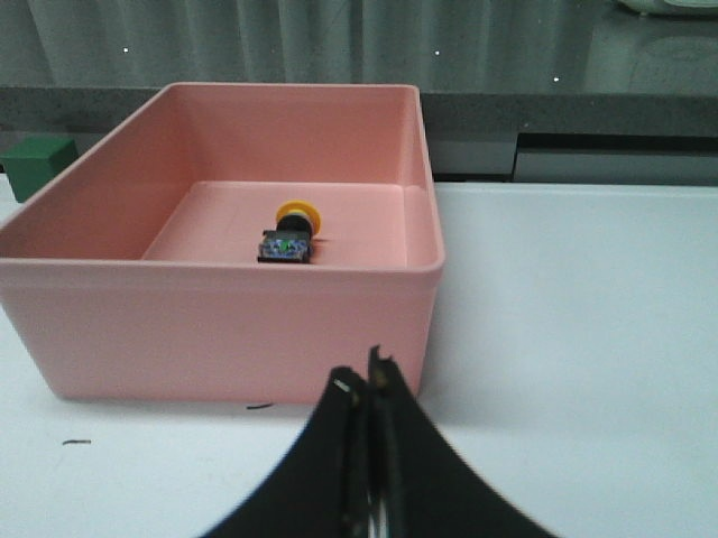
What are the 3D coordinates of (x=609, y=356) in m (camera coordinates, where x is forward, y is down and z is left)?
(0.360, 0.065, -0.164)

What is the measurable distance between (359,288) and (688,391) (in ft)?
0.715

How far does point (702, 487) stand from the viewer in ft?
0.915

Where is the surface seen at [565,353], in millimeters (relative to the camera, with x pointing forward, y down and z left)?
(363, 64, -137)

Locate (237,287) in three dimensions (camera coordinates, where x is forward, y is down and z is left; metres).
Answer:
(0.273, 0.015, 0.058)

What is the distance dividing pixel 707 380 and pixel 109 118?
22.15 inches

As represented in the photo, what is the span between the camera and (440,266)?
0.264m

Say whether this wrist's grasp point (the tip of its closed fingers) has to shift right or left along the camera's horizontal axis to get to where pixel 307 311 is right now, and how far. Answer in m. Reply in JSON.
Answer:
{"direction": "left", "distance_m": 0.027}

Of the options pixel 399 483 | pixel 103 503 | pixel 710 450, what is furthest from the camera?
pixel 710 450

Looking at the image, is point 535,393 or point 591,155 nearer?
point 535,393

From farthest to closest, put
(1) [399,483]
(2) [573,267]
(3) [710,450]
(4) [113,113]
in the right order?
(4) [113,113]
(2) [573,267]
(3) [710,450]
(1) [399,483]

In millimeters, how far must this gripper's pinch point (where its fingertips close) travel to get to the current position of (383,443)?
33

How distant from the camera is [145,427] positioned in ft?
1.026

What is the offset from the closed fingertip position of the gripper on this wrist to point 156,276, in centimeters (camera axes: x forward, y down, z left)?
(15.4, -2.2, 10.0)

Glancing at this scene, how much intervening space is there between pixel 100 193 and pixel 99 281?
0.144 meters

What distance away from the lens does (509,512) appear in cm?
6.5

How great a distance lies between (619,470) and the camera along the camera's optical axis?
288mm

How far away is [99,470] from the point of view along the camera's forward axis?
0.949ft

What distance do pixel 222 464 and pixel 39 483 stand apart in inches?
3.59

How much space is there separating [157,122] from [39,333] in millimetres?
252

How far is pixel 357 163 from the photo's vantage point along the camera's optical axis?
562 mm

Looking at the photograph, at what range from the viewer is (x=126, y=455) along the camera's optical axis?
0.297m

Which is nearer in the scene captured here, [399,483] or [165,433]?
[399,483]

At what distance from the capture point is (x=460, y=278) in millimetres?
437

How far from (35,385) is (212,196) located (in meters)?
0.257

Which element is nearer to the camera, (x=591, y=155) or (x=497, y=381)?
(x=497, y=381)

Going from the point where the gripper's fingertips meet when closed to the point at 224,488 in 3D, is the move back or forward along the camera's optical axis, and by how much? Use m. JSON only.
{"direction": "forward", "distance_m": 0.164}
